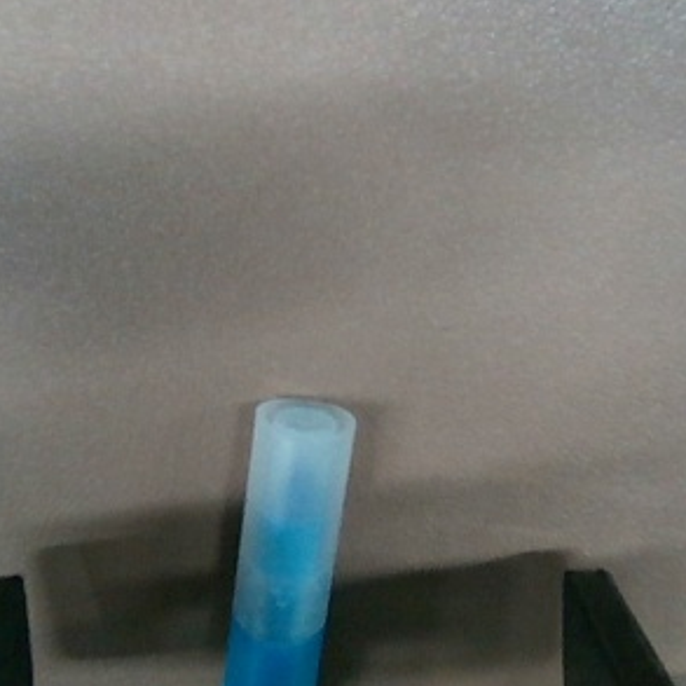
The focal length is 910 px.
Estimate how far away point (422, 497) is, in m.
0.15
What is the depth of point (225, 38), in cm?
13.0
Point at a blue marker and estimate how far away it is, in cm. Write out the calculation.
Pixel: (277, 609)
Edges: (232, 604), (325, 616)
Size in the image = √((325 − 232)² + (616 − 604)²) = 94 px
Physical size ≈ 1.5 cm
Distance = focal length × physical size / size in the image = 910 × 1.5 / 94 = 14.5 cm
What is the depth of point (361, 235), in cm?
13.6
